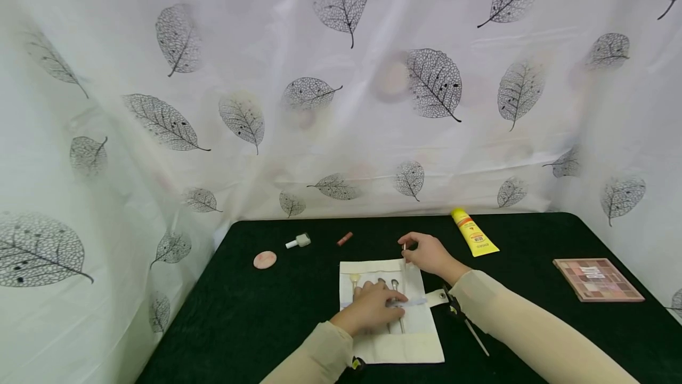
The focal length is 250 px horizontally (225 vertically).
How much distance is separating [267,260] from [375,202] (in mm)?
336

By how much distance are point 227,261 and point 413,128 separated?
2.007 feet

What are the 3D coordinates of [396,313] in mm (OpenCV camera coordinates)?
(110, 268, 502)

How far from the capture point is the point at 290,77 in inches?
19.14

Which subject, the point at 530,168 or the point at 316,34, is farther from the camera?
the point at 530,168

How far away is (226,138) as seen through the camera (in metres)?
0.60

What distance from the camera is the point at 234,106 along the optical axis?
548mm

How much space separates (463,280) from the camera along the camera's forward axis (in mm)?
437

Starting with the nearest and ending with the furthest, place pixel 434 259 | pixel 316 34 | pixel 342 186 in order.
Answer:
pixel 316 34, pixel 434 259, pixel 342 186

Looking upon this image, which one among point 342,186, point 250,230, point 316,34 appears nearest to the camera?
point 316,34

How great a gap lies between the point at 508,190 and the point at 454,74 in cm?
36.2

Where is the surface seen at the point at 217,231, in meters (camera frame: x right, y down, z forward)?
(-0.385, 0.137, 0.780)

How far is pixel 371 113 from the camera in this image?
20.87 inches

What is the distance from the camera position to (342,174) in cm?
63.8

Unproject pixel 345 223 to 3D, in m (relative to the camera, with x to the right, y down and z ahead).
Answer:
(0.012, 0.106, 0.765)

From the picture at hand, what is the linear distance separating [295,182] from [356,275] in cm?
30.1

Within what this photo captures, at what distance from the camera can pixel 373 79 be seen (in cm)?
48.6

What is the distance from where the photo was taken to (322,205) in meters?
0.71

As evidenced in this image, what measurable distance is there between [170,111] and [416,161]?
549mm

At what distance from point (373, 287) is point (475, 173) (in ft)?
1.25

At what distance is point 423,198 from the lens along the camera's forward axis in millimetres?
664

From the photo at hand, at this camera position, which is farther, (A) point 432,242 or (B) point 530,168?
(B) point 530,168

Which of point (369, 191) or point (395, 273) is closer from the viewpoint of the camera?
point (395, 273)
